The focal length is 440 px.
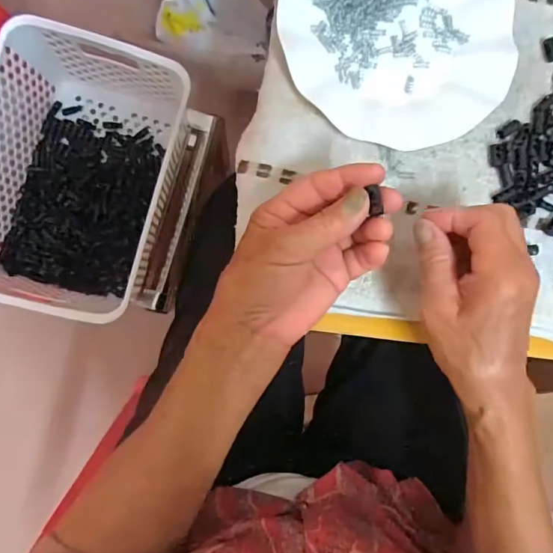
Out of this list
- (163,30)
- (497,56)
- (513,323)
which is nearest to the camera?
(513,323)

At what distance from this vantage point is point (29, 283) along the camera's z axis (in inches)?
22.25

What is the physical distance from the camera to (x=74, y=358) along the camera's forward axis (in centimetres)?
80.6

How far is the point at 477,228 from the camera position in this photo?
26.4 cm

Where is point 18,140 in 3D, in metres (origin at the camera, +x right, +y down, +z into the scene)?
(-0.314, -0.167, 0.570)

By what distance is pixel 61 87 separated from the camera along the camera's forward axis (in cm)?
61.5

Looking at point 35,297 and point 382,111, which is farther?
point 35,297

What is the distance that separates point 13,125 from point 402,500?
59.7cm

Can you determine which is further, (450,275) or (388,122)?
(388,122)

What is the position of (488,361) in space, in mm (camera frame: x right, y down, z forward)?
(129, 52, 256)

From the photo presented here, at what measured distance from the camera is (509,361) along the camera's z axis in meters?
0.26

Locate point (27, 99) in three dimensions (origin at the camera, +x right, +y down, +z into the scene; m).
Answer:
(-0.302, -0.217, 0.567)

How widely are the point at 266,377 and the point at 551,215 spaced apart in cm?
27.0

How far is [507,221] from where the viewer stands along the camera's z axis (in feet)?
0.87

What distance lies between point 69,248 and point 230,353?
396 mm

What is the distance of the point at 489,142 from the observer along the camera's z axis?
1.150ft

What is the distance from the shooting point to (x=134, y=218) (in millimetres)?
586

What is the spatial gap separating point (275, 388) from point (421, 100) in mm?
321

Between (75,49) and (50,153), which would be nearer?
(75,49)

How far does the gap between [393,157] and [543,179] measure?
129 mm

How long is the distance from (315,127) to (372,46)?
8.0cm

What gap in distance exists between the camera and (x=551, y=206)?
0.35 m

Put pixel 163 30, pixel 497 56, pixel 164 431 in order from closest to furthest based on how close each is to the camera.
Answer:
1. pixel 164 431
2. pixel 497 56
3. pixel 163 30
